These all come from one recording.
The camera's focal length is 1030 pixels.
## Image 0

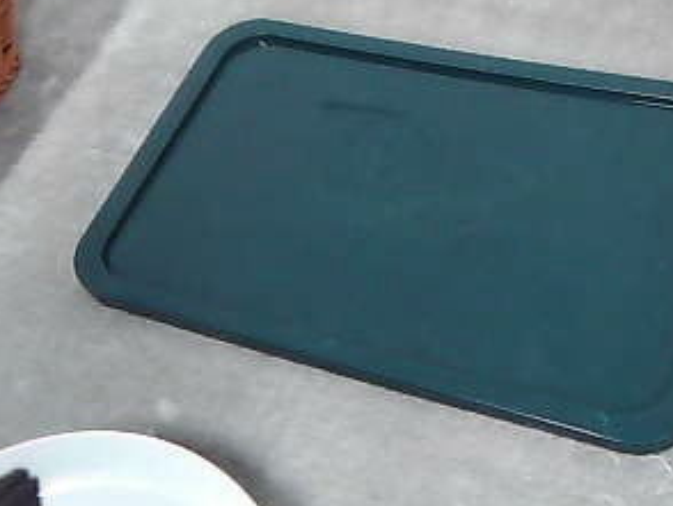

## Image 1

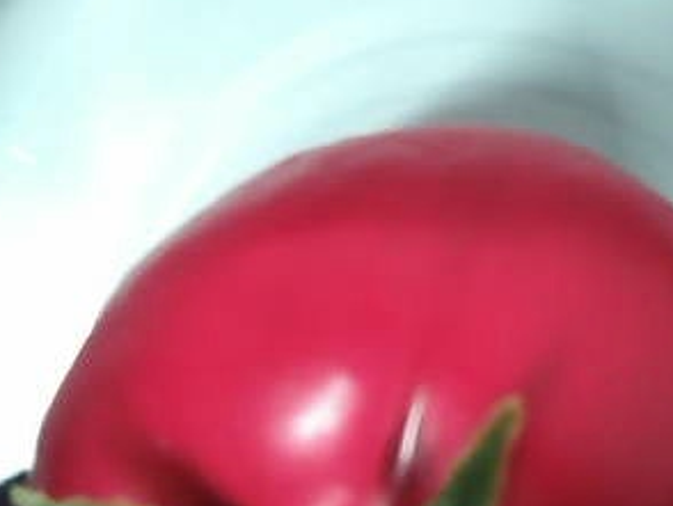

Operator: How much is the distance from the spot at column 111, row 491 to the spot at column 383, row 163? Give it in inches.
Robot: 1.4in
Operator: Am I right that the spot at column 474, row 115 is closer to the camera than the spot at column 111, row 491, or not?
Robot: no
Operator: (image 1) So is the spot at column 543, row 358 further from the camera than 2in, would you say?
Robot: yes
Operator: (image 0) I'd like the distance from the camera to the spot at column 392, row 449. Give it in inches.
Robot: 14.8in
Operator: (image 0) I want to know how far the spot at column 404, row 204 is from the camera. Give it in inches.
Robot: 17.0in
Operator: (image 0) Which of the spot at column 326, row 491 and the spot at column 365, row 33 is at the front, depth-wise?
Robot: the spot at column 326, row 491
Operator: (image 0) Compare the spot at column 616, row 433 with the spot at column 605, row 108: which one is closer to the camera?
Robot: the spot at column 616, row 433
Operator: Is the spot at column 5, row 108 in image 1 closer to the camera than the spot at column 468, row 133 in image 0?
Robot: yes
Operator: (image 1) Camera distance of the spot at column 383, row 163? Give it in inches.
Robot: 3.6in
